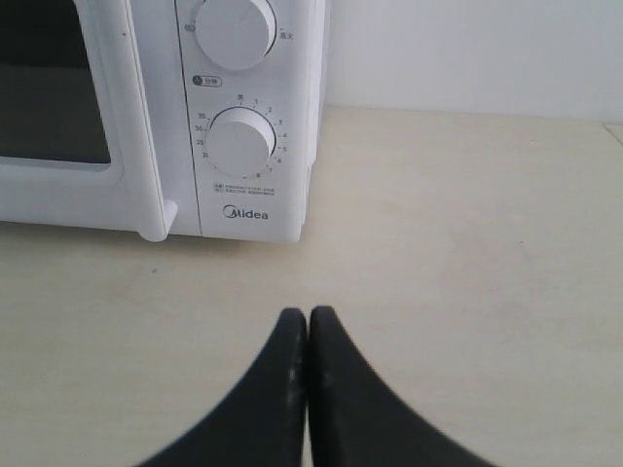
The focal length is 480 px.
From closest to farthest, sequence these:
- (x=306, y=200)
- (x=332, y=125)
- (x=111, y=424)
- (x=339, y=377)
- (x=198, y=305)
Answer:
(x=339, y=377), (x=111, y=424), (x=198, y=305), (x=306, y=200), (x=332, y=125)

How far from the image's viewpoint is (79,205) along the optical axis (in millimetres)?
357

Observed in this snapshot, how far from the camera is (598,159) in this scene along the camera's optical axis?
1.888 ft

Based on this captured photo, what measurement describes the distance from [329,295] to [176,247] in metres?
0.14

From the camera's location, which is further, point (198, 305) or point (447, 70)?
point (447, 70)

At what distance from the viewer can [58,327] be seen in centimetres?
32.9

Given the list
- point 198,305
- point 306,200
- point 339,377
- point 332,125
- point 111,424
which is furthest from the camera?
point 332,125

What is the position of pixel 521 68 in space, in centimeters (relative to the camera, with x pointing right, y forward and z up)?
(27.2, 62.3, 18.6)

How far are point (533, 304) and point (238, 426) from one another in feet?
1.16

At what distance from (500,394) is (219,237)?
231mm

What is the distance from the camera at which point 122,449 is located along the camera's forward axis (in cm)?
26.2

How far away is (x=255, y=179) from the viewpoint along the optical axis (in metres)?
0.35

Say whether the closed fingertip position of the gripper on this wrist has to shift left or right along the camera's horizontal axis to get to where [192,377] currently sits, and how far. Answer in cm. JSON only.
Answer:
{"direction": "left", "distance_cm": 7.3}

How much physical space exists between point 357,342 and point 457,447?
0.894 feet

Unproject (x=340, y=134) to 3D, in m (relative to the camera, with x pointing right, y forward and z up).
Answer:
(0.038, 0.601, 0.098)

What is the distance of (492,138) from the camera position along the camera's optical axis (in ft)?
2.00

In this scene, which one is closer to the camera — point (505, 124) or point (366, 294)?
point (366, 294)

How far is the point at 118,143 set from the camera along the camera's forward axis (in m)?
0.32

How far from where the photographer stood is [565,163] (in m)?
0.56

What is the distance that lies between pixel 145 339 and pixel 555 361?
27.6cm

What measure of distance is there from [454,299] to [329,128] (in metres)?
0.31

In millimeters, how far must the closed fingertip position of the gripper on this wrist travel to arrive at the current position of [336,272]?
269

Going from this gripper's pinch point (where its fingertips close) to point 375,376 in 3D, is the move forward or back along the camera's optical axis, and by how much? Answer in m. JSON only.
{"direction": "back", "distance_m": 0.034}

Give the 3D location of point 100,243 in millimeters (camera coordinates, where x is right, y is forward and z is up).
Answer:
(-175, 404, -26)

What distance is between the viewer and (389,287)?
0.38 m

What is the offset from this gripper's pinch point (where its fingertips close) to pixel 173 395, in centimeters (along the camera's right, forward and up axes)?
(-8.1, 17.0, -7.8)

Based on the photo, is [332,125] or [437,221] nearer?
[437,221]
